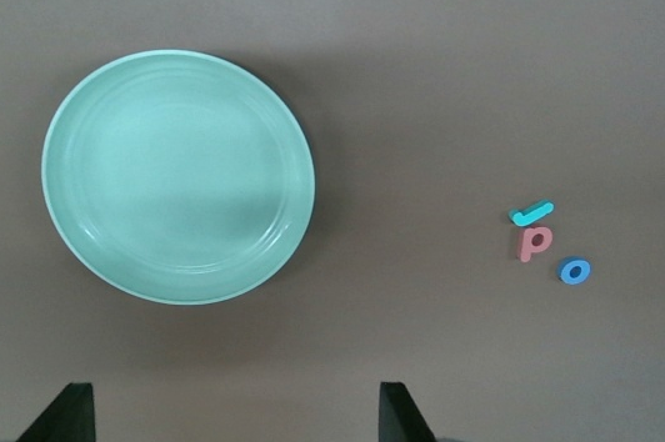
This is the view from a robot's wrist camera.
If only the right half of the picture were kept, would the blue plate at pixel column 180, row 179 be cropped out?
yes
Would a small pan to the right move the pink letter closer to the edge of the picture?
no
